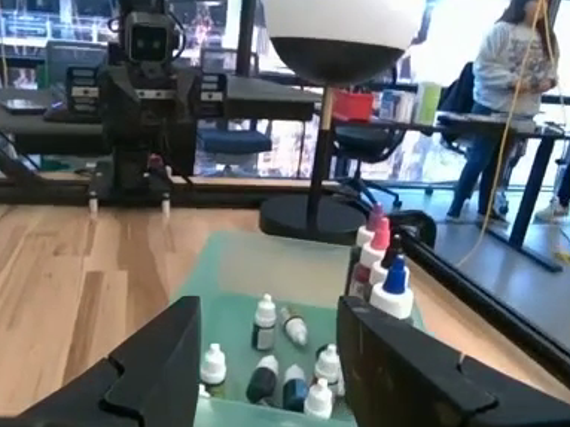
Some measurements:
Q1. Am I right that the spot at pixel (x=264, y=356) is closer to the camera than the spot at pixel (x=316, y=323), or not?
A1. yes

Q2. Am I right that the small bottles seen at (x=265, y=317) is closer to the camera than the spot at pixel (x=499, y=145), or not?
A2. yes

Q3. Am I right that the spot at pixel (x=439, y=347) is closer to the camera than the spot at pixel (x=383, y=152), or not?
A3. yes

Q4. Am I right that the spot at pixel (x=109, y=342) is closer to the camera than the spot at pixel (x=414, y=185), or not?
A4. yes

